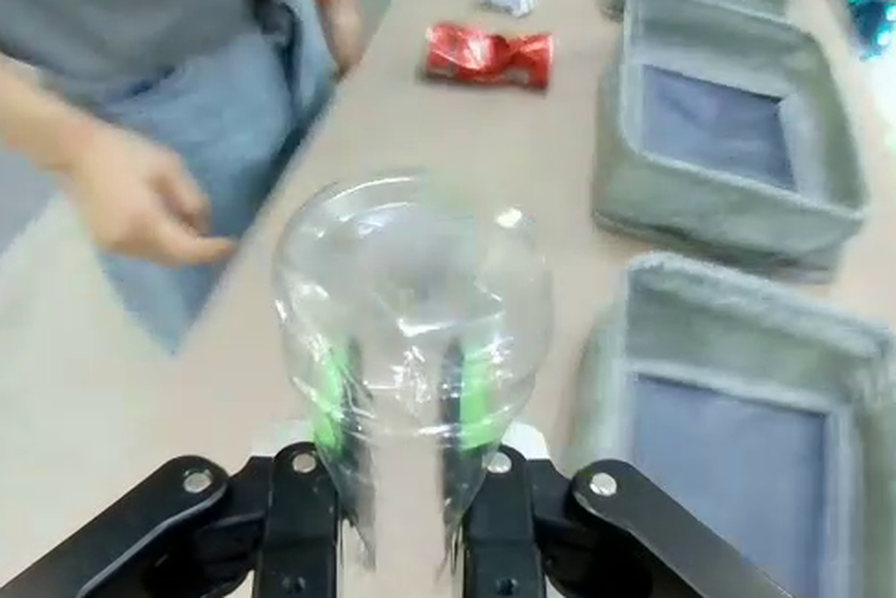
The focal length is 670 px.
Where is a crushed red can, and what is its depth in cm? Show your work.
Position in the image: (475, 56)
Endpoints: (427, 50), (552, 63)
Span in the image = sqrt((552 - 427)^2 + (63 - 50)^2) = 126 px
Real span ≈ 11.8 cm
Depth = focal length * real span / span in the image = 670 * 11.8 / 126 = 62.7 cm
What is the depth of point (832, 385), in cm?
37.5
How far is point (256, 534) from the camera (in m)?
0.102
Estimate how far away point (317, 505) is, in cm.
9.9
